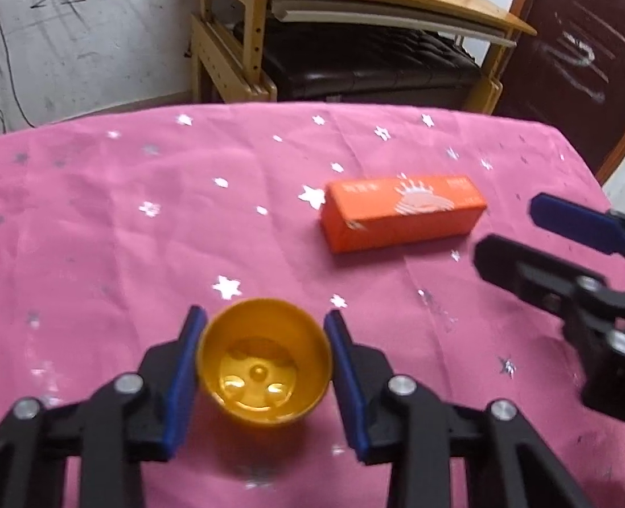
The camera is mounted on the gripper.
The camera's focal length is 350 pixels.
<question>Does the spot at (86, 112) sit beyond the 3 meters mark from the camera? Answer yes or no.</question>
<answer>No.</answer>
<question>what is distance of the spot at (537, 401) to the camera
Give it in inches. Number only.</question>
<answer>6</answer>
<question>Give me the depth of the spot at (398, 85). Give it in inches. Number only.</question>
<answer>38</answer>
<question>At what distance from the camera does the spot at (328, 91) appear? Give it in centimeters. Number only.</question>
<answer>85</answer>
